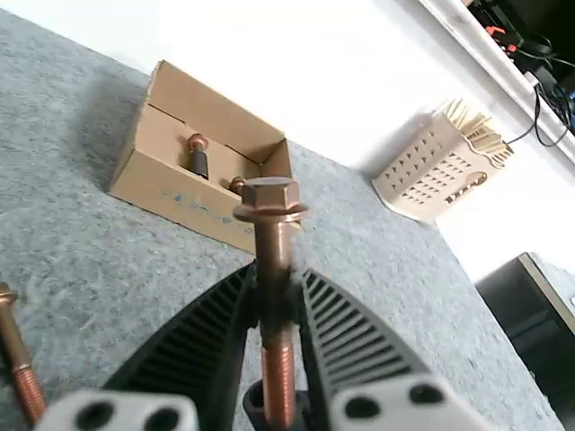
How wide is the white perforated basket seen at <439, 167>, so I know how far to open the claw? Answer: ~5.3 inches.
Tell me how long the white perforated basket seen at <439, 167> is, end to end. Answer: ~7.7 inches.
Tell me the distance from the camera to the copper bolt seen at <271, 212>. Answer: ~4.0 inches.
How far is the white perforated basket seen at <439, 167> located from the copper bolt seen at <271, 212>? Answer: ~22.1 inches.
